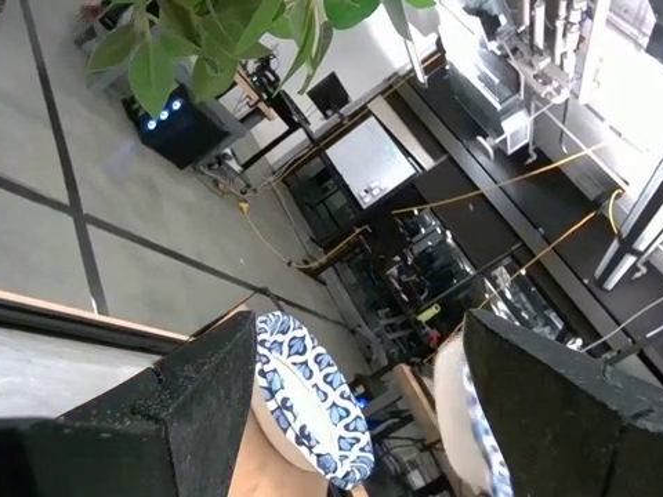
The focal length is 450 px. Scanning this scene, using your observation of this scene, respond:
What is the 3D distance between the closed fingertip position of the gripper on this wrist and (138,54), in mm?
173

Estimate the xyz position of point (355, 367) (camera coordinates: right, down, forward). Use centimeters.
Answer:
(20.9, 104.8, 392.1)

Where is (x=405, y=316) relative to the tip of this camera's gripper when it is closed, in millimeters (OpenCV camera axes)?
(666, 607, 4009)

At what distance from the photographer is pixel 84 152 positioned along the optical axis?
2366 millimetres

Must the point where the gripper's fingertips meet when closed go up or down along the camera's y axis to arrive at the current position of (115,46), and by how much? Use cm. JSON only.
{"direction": "up", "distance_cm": 11.5}

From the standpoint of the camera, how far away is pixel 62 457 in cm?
3.8

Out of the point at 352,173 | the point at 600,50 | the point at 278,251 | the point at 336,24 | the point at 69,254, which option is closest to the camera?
the point at 336,24

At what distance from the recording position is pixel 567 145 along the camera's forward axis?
4.318m

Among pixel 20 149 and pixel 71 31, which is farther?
pixel 71 31

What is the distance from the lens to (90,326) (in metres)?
0.480

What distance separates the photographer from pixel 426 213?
4.520 m

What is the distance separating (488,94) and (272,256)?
8.325 ft

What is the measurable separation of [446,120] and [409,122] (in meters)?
0.387

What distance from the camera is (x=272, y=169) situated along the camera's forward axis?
16.124 feet

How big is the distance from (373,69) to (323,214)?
1588 mm

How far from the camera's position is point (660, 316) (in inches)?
156.26

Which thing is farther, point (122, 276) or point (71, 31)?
point (71, 31)

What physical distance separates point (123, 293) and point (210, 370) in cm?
204.7

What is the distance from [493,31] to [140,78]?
13.597 feet

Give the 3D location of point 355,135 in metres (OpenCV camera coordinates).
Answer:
(0.255, -1.205, 4.815)

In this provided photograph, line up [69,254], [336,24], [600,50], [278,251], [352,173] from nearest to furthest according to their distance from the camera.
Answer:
[336,24] → [69,254] → [600,50] → [278,251] → [352,173]

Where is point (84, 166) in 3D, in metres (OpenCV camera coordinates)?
(-1.284, -0.428, 2.287)

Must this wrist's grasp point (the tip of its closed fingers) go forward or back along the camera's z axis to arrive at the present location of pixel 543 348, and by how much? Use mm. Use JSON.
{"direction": "back", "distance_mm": 27}

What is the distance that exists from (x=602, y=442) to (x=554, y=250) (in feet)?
15.470

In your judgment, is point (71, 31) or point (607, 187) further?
point (607, 187)

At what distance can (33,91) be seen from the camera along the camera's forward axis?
2313 millimetres

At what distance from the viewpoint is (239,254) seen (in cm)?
330.0
